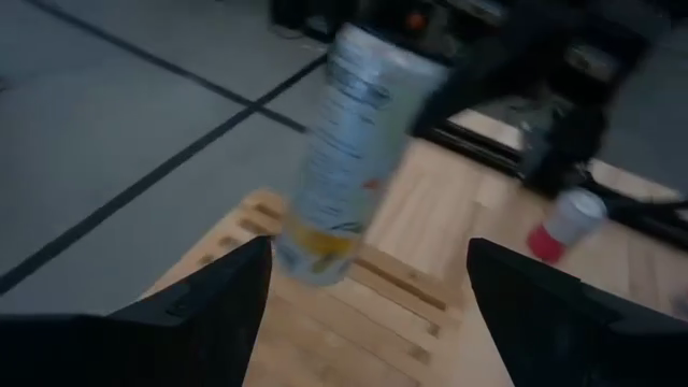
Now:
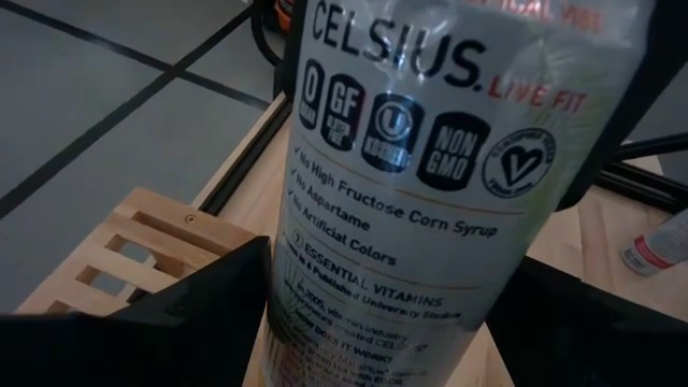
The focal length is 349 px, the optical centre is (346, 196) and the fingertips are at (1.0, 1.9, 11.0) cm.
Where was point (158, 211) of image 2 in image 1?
[272, 204]
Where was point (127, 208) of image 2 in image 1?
[251, 200]
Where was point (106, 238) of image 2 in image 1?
[239, 218]
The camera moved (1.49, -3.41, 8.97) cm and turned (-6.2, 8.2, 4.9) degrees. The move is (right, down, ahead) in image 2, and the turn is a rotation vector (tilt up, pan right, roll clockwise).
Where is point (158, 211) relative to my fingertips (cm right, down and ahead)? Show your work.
Match in image 1: (272, 204)
Lens distortion: small
Without the rotation = (272, 204) rotated by (6.2, -8.2, -4.9) degrees = (217, 174)
Shift in x = 217 - 158 = 59 px
Pixels from centre = 217 - 346 = -129 px
Depth = (focal length * move right - pixels from centre * move ahead) / shift = (349 * 1.49 - (-129) * 8.97) / 59 = (520.01 - (-1157.13)) / 59 = 1677.14 / 59 = 28.4 cm
Right of the camera = (x - centre x) * depth / focal length = (158 - 346) * 28.4 / 349 = -15.3 cm
Down from the camera = (y - centre y) * depth / focal length = (211 - 196) * 28.4 / 349 = 1.2 cm
Offset = (right, down, depth) - fingertips = (-15.3, 1.2, 28.4) - (1.0, 1.9, 11.0) = (-16.3, -0.7, 17.4) cm
Between the fingers? no
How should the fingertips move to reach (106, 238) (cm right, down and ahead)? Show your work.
Match in image 1: (239, 218)
Lens distortion: small
Without the rotation = (239, 218) rotated by (6.2, -8.2, -4.9) degrees = (183, 192)
Shift in x = 183 - 106 = 77 px
Pixels from centre = 183 - 346 = -163 px
Depth = (focal length * move right - pixels from centre * move ahead) / shift = (349 * 1.49 - (-163) * 8.97) / 77 = (520.01 - (-1462.11)) / 77 = 1982.12 / 77 = 25.7 cm
Right of the camera = (x - centre x) * depth / focal length = (106 - 346) * 25.7 / 349 = -17.7 cm
Down from the camera = (y - centre y) * depth / focal length = (238 - 196) * 25.7 / 349 = 3.1 cm
Offset = (right, down, depth) - fingertips = (-17.7, 3.1, 25.7) - (1.0, 1.9, 11.0) = (-18.7, 1.2, 14.7) cm
Between the fingers? no
